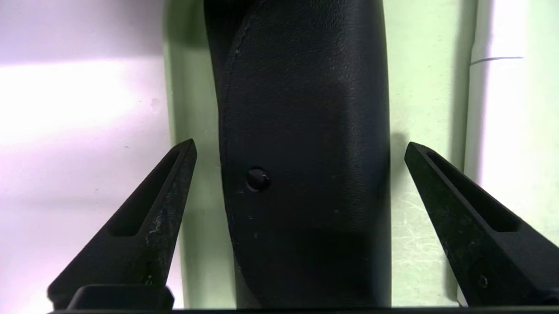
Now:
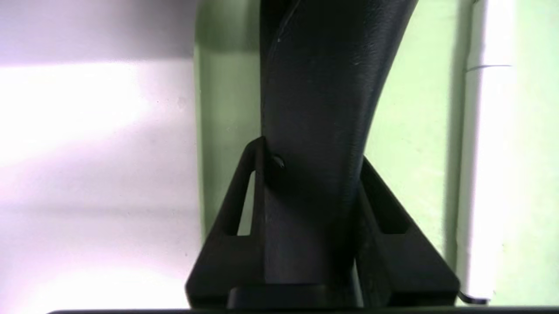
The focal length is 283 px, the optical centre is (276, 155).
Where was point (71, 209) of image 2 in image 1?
[43, 219]
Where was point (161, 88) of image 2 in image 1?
[132, 88]
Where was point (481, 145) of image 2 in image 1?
[487, 149]
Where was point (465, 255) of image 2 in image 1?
hidden
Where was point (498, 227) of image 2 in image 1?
hidden
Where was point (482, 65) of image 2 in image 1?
[488, 58]
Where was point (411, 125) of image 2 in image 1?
[408, 126]
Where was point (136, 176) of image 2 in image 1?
[110, 184]
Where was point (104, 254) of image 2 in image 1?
hidden
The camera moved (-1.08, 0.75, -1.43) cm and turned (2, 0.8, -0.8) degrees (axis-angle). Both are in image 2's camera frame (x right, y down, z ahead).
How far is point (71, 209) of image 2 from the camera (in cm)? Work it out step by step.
Same point in image 1: (43, 219)
Lens distortion: small
Without the rotation = (43, 219) rotated by (-2, -0.8, 0.8) degrees = (33, 227)
Shift in x = 33 − 71 = -38 px
Pixels from centre = 33 − 276 = -243 px
Depth = (focal length × move right − pixels from centre × move ahead) / shift = (283 × (-1.08) − (-243) × (-1.43)) / (-38) = (-305.64 − 347.49) / (-38) = -653.13 / (-38) = 17.2 cm
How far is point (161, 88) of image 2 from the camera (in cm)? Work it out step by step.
Same point in image 1: (132, 88)
Lens distortion: small
Without the rotation = (132, 88) rotated by (-2, -0.8, 0.8) degrees = (129, 96)
Shift in x = 129 − 161 = -32 px
Pixels from centre = 129 − 276 = -147 px
Depth = (focal length × move right − pixels from centre × move ahead) / shift = (283 × (-1.08) − (-147) × (-1.43)) / (-32) = (-305.64 − 210.21) / (-32) = -515.85 / (-32) = 16.1 cm
